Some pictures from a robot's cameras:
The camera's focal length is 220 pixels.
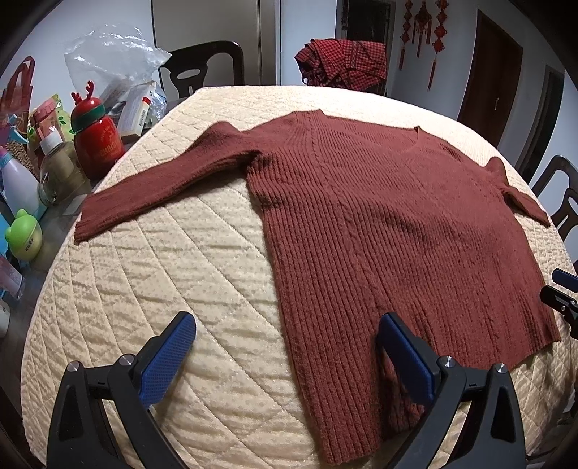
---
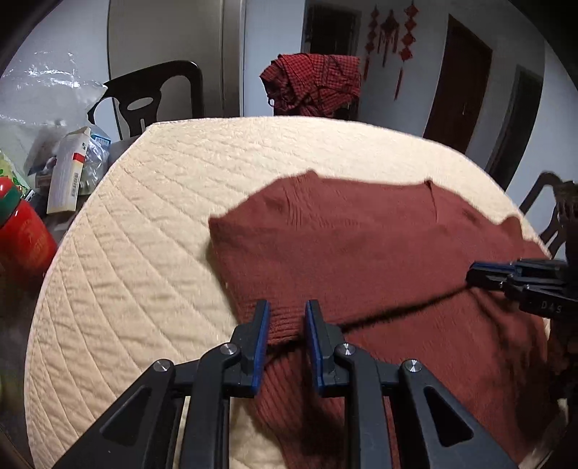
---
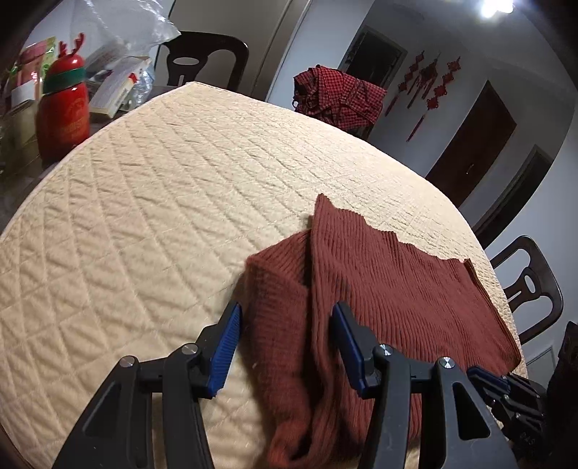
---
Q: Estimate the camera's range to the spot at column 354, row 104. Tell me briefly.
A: Estimated at 91.6 cm.
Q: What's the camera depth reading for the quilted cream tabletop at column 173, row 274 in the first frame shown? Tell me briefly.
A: About 14.7 cm.
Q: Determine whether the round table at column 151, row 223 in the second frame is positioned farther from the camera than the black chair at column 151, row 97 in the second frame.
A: No
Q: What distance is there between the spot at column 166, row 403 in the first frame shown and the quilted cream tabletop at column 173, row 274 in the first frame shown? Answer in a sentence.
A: It comes to 9.1 cm.
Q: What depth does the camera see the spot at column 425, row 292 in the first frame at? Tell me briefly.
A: 12.8 cm.
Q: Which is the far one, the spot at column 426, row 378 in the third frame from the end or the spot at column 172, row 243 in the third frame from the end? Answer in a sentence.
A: The spot at column 172, row 243 in the third frame from the end is the farther one.
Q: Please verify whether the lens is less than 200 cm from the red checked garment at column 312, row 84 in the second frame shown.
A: Yes
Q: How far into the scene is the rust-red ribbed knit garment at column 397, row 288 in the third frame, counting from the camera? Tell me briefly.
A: Around 17.2 cm.
